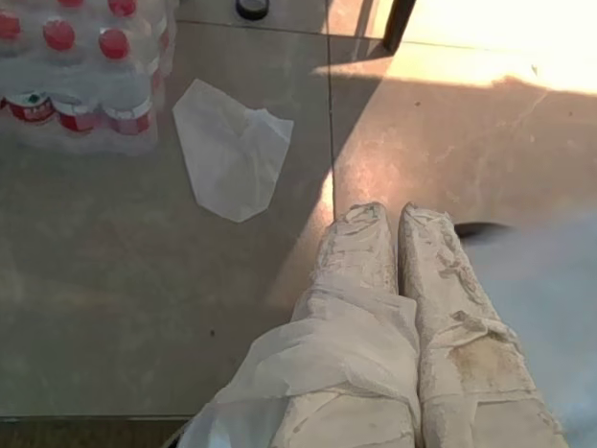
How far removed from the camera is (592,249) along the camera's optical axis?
956mm

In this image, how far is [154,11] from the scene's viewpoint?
859mm

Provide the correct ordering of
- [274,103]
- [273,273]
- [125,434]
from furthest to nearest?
[274,103]
[273,273]
[125,434]

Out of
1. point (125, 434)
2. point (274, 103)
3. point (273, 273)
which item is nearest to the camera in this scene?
point (125, 434)

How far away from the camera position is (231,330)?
83.6 centimetres

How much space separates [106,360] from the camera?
802mm

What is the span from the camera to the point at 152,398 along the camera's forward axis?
2.583 feet

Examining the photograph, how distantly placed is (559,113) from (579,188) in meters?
0.15

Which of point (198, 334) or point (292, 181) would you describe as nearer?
point (198, 334)

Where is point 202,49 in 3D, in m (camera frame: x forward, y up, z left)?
(1.030, 0.280, 0.154)

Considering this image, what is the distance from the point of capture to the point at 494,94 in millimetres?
1064

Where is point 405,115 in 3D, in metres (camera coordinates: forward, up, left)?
(1.022, 0.177, -0.176)

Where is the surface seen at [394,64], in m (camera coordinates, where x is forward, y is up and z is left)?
(1.064, 0.270, -0.163)

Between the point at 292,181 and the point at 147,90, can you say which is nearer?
the point at 147,90

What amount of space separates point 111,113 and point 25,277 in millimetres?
244

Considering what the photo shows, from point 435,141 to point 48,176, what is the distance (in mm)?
589

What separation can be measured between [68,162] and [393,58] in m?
0.55

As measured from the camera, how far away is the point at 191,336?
0.83 metres

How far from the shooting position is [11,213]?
2.863ft

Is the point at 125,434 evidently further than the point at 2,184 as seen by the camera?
No

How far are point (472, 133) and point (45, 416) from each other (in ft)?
2.49

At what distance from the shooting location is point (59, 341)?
80.6 cm

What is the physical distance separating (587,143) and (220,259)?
0.66 metres
